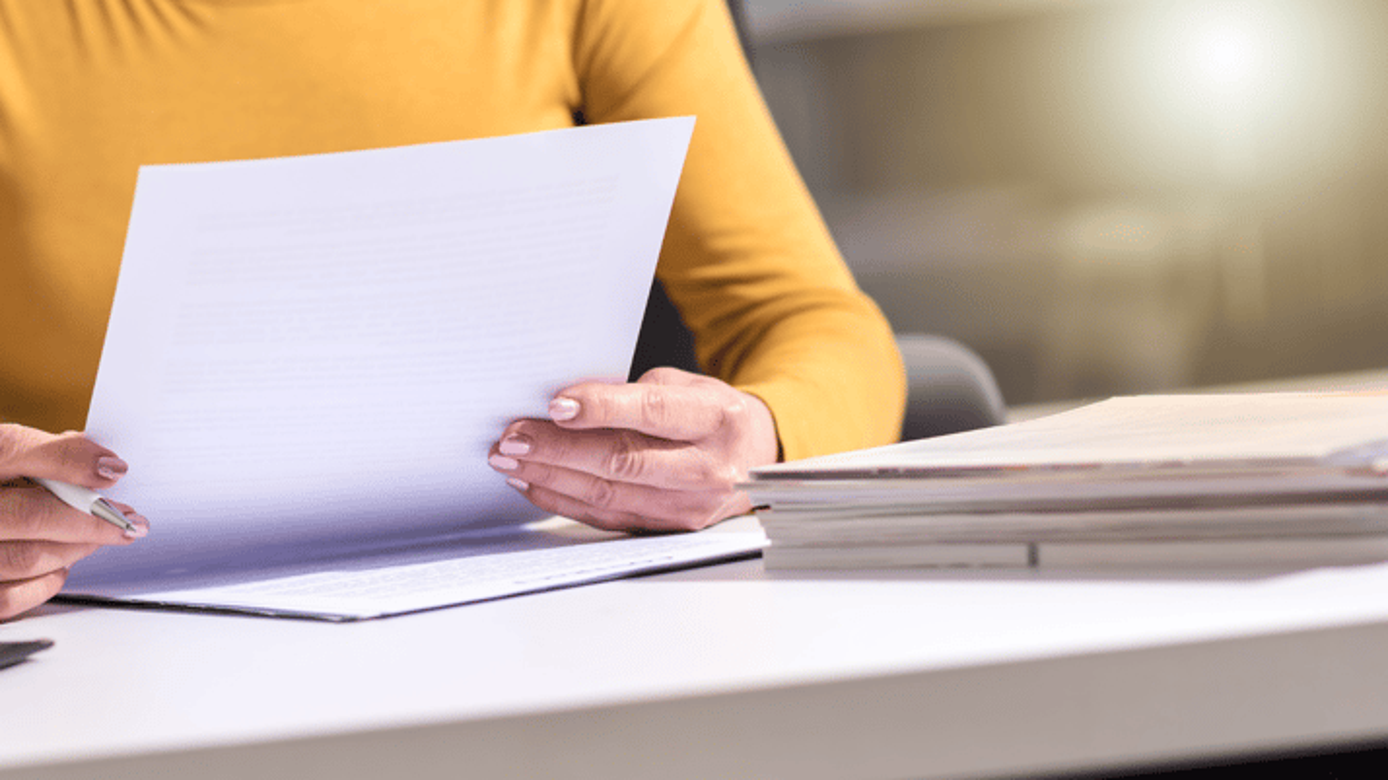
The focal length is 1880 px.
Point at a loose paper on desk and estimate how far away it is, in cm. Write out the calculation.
Position in the image: (360, 345)
Opposite edges: (69, 590), (693, 123)
Apparent span = sqrt((693 - 69)^2 + (590 - 123)^2) = 779 px
True span: about 29.7 cm
Depth = focal length * true span / apparent span = 1880 * 29.7 / 779 = 71.7 cm
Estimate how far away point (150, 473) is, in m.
0.73
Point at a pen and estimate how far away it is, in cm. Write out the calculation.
Position in the image: (86, 502)
Opposite edges: (34, 477), (133, 526)
Apparent span = sqrt((133 - 34)^2 + (526 - 477)^2) = 110 px
True span: about 4.1 cm
Depth = focal length * true span / apparent span = 1880 * 4.1 / 110 = 70.1 cm
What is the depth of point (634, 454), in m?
0.80
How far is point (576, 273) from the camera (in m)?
0.73
